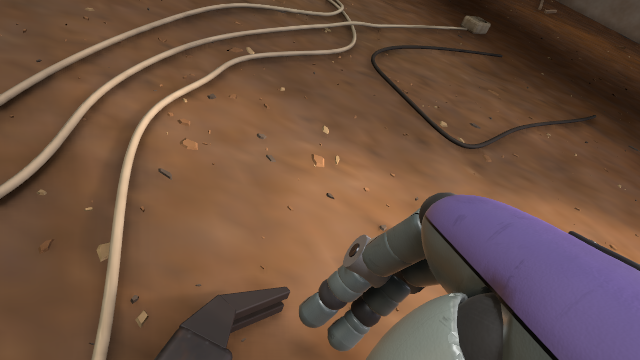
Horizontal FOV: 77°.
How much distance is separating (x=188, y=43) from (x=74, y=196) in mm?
254

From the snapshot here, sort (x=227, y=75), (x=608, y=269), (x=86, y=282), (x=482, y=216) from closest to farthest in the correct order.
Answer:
(x=608, y=269)
(x=482, y=216)
(x=86, y=282)
(x=227, y=75)

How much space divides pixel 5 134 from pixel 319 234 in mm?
236

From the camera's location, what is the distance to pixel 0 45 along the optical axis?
0.359 m

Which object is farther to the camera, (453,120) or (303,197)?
(453,120)

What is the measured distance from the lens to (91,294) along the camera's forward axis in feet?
0.721

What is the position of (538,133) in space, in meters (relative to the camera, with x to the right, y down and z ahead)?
(0.342, -0.073, 0.627)

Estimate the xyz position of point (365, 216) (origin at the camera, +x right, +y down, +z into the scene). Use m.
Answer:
(0.039, 0.031, 0.340)

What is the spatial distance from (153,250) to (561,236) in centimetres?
23.1

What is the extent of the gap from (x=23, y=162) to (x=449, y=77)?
0.617 meters

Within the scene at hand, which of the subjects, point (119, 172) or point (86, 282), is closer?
point (86, 282)

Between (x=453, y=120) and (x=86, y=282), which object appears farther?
(x=453, y=120)

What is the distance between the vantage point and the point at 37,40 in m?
0.382

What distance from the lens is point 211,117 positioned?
376 millimetres

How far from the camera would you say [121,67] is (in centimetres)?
39.2

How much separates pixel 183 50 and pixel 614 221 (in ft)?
1.793

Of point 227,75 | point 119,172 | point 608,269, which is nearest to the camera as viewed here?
point 608,269

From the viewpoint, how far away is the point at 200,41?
1.549 ft

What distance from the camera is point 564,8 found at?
89.03 inches

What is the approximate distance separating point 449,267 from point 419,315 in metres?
0.018

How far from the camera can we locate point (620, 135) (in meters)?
0.758

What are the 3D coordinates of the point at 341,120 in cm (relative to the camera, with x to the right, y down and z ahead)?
(2.5, -6.8, 45.7)

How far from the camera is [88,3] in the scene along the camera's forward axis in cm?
47.1
